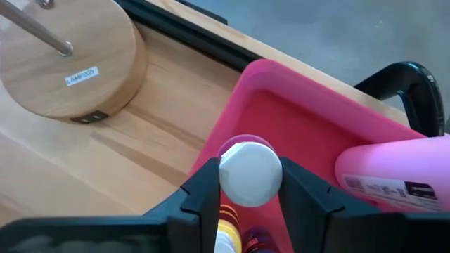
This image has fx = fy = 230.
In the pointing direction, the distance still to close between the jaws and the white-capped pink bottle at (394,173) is 0.029 metres.
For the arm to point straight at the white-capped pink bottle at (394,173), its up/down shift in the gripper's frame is 0.023 metres down.
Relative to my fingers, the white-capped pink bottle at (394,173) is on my right.
